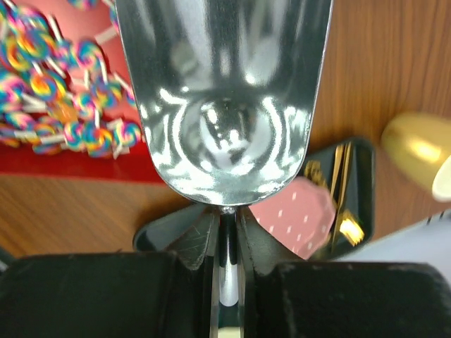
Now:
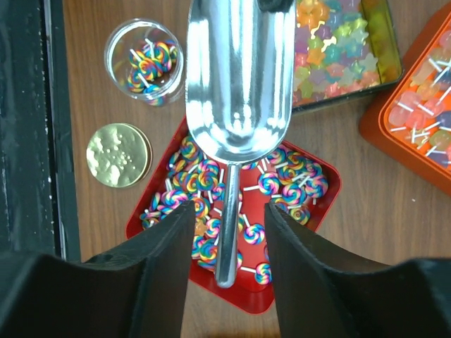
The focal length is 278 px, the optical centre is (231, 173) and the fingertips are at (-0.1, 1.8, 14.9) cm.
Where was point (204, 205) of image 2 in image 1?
[54, 83]
